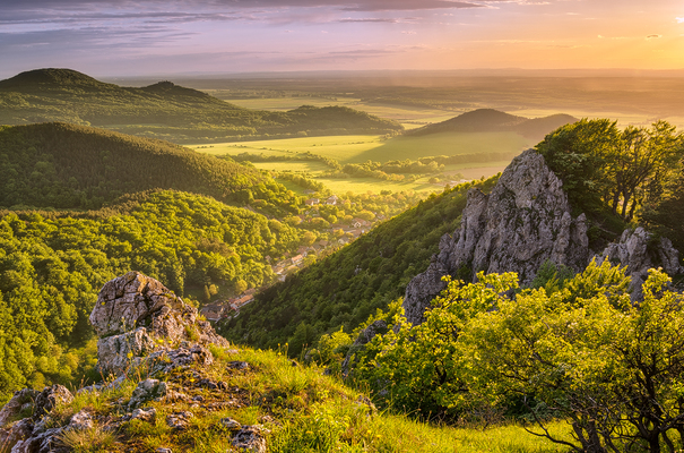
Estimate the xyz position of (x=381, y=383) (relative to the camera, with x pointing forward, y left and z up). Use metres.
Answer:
(15.66, -1.70, -6.73)

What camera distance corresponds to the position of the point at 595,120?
3413 cm

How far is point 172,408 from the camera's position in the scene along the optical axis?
310 inches

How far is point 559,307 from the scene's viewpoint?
503 inches

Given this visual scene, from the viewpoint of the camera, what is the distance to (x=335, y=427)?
6.92 meters

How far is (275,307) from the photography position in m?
70.3

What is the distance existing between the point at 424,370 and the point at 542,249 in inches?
856

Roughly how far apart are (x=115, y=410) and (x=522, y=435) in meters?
11.6

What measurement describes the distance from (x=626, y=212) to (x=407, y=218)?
33483 millimetres

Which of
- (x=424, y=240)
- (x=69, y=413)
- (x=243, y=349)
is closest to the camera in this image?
(x=69, y=413)

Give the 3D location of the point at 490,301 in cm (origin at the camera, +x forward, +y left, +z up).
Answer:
(1611, -655, -334)

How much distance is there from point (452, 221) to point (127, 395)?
51.4m

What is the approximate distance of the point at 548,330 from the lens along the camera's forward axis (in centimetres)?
1084

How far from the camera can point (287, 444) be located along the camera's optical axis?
688 centimetres

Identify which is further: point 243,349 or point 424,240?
point 424,240

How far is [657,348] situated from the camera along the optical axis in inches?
333

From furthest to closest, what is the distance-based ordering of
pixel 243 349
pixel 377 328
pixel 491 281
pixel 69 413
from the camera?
pixel 377 328
pixel 491 281
pixel 243 349
pixel 69 413

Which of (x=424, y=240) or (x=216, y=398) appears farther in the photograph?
(x=424, y=240)

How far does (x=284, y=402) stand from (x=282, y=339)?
4811 centimetres

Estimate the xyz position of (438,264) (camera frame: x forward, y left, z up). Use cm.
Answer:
(3716, -978, -388)

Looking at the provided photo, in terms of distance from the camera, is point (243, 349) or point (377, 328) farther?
point (377, 328)

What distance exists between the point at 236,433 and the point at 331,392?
9.09ft

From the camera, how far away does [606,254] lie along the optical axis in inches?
1010
